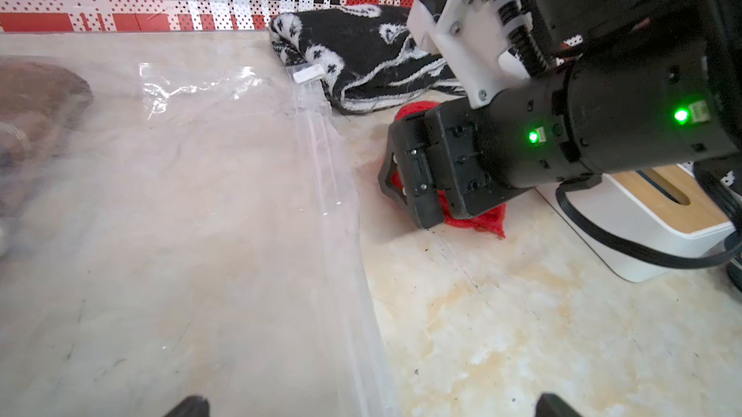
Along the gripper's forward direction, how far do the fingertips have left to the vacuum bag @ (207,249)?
About 14.4 cm
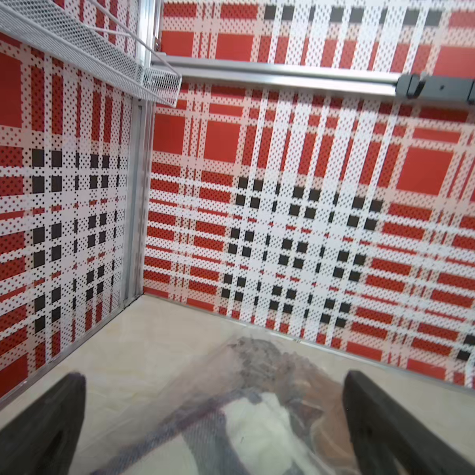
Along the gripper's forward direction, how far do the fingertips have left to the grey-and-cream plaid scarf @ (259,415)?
About 9.8 cm
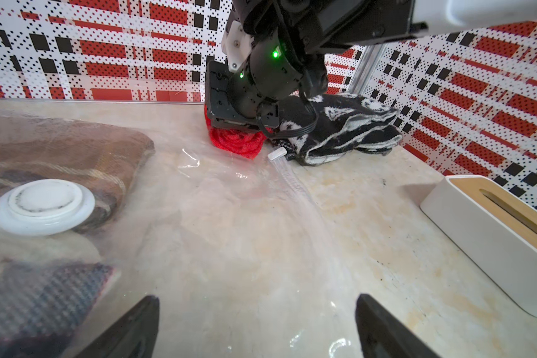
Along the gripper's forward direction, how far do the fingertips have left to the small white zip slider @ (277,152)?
About 27.4 cm
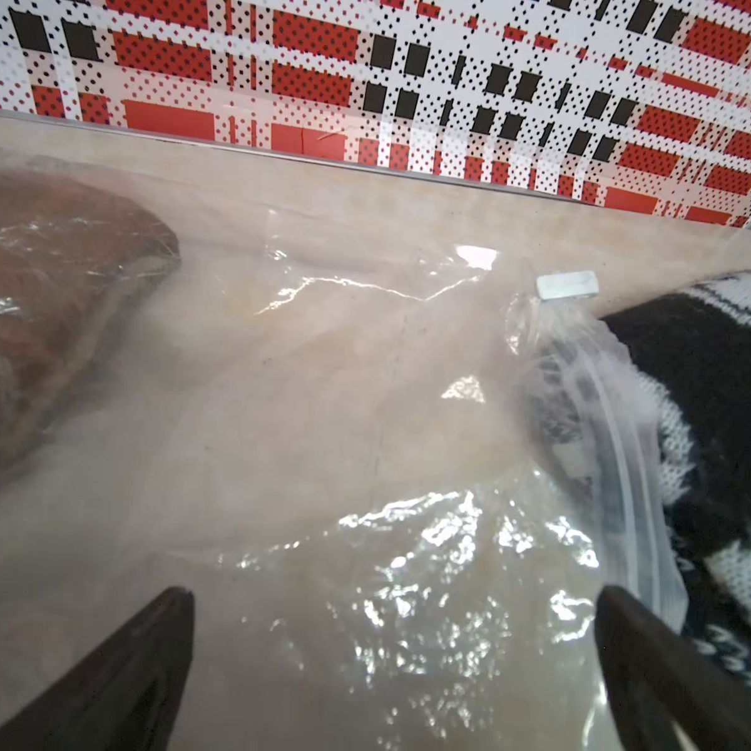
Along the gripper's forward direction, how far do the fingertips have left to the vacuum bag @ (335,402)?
About 10.5 cm
